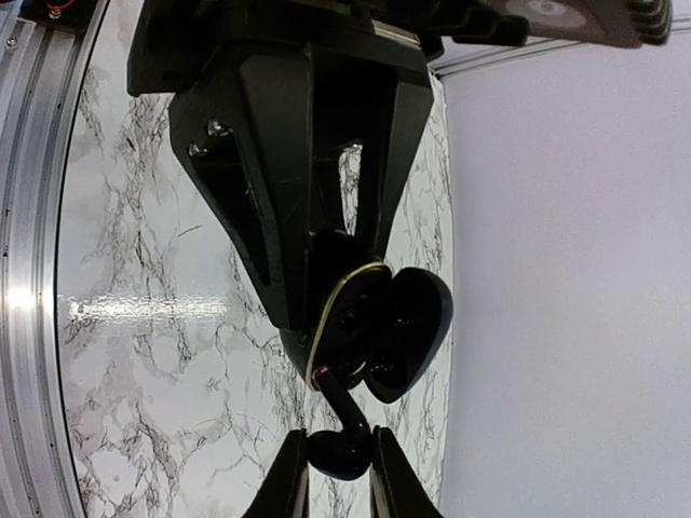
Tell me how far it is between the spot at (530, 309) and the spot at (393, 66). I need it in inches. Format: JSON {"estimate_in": 27.8}
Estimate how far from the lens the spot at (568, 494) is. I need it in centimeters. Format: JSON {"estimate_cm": 56.5}
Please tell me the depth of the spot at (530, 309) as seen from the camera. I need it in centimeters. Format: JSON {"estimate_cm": 67.8}
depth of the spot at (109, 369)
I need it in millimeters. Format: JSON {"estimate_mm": 259}
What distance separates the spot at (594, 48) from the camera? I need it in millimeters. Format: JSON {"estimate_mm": 581}
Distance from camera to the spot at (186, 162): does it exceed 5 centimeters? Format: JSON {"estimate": true}
